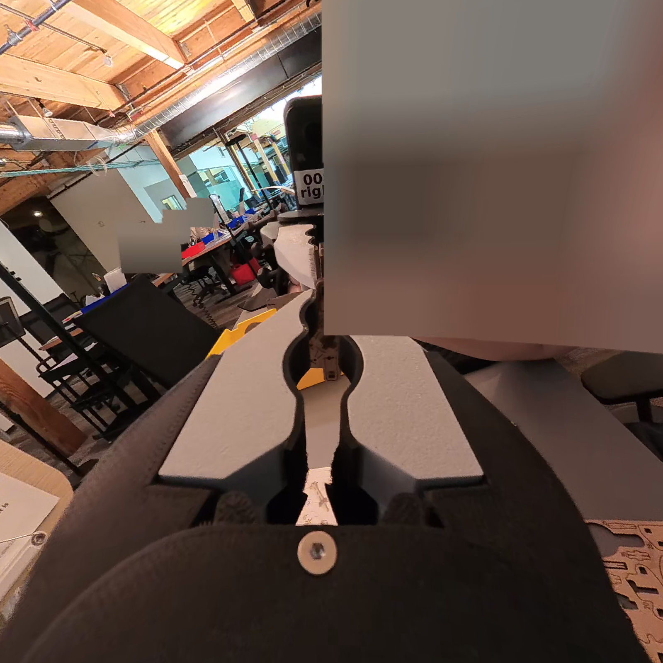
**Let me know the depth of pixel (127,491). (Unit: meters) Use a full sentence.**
The distance between the camera and pixel (127,491) comes out to 0.063 m.

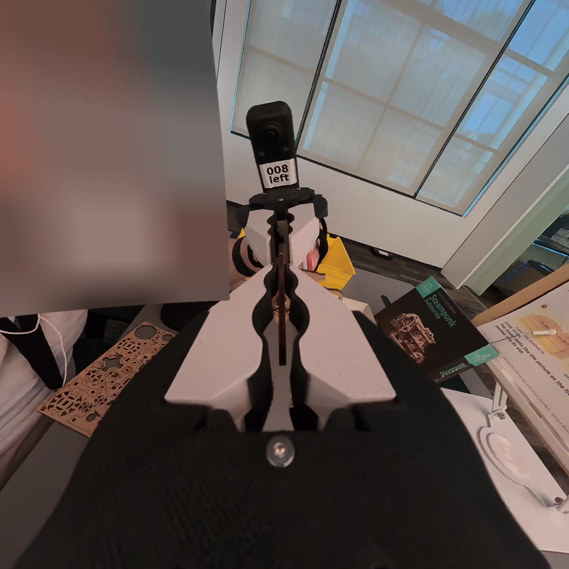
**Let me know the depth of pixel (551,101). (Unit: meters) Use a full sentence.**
The distance between the camera and pixel (551,101) comes out to 2.347 m.

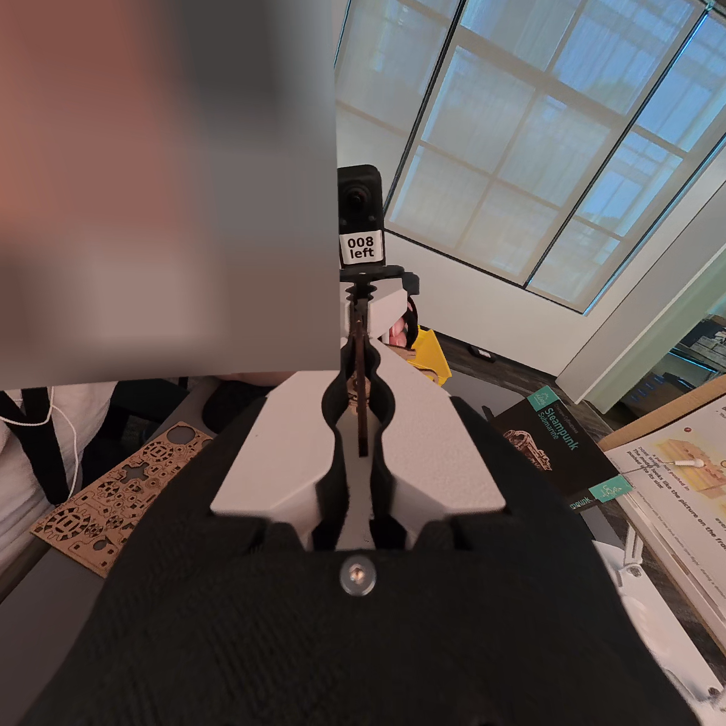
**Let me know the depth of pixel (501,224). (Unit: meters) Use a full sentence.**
The distance between the camera and pixel (501,224) comes out to 2.770 m.

